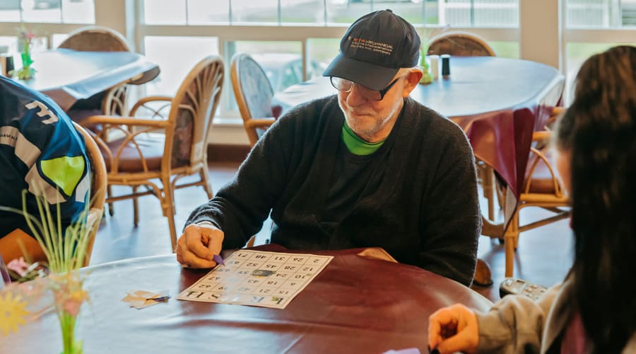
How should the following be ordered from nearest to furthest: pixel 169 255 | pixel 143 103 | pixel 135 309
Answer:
pixel 135 309
pixel 169 255
pixel 143 103

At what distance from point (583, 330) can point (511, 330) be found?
0.16 metres

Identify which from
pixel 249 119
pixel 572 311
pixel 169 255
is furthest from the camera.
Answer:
pixel 249 119

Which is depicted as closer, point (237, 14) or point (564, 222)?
point (564, 222)

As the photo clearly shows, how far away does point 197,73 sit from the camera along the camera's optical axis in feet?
12.1

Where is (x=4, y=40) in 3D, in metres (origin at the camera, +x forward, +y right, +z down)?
(6.04, -2.31, -1.00)

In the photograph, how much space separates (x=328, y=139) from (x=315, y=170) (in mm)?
80

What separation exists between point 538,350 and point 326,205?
83 cm

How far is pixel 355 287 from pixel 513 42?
4162 mm

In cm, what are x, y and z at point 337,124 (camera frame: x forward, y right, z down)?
(195, 5, -12)

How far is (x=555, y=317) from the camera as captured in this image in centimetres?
108

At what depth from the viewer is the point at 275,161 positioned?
1.96 m

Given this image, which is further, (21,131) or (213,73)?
(213,73)

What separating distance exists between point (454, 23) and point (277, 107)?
2.42 meters

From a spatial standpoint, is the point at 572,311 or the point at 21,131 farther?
the point at 21,131

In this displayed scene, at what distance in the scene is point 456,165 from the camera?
1812 millimetres

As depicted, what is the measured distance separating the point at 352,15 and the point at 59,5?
2196mm

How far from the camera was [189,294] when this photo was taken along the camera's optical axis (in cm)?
144

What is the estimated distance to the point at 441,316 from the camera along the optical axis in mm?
1167

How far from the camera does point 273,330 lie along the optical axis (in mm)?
1288

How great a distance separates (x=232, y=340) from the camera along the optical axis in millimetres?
1258

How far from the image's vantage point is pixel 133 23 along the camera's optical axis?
596cm

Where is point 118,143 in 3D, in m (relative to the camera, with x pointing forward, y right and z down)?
(4.01, -0.98, -0.16)
